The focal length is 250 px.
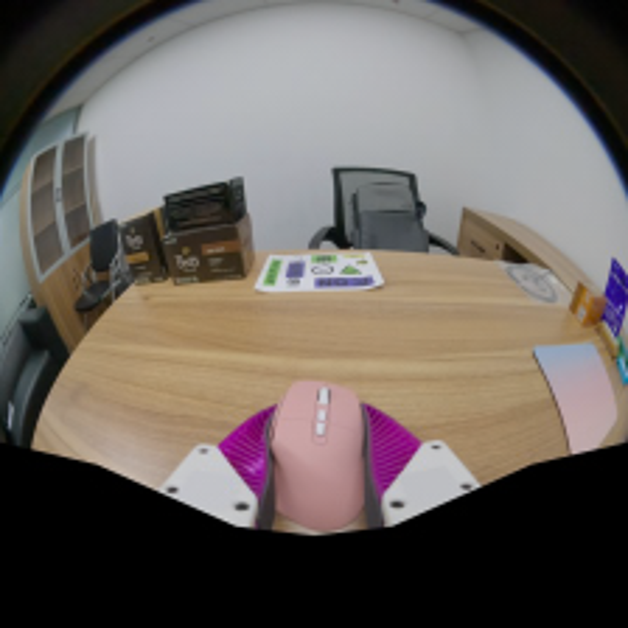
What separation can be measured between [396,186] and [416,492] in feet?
3.902

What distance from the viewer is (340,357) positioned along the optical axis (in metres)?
0.260

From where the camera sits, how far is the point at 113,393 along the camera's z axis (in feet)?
0.681

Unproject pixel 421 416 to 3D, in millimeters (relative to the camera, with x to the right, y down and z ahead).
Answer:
(97, 93, 192)

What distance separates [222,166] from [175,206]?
1367 mm

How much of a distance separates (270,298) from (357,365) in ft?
0.577

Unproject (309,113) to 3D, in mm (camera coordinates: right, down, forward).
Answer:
(-30, -1253, 1153)

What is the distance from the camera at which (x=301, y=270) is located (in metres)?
0.432

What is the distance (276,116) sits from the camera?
117.1cm

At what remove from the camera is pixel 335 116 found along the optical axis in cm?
115.3

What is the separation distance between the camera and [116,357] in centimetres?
25.9

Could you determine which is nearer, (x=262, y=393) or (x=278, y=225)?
(x=262, y=393)

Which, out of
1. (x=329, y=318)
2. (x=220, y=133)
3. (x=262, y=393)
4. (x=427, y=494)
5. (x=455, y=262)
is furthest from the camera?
(x=220, y=133)

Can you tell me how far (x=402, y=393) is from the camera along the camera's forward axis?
0.216 meters

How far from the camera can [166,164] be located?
4.384ft

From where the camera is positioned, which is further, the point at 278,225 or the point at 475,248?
the point at 278,225

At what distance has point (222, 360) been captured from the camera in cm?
26.1

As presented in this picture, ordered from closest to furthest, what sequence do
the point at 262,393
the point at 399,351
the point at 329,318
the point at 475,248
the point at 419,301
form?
the point at 262,393, the point at 399,351, the point at 329,318, the point at 419,301, the point at 475,248

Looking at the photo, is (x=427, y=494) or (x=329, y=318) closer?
(x=427, y=494)

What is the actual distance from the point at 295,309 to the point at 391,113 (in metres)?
1.554

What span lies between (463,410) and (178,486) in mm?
234

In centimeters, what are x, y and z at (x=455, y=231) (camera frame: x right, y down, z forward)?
(100.9, -58.7, 147.7)

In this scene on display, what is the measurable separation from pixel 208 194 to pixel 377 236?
78.2 centimetres
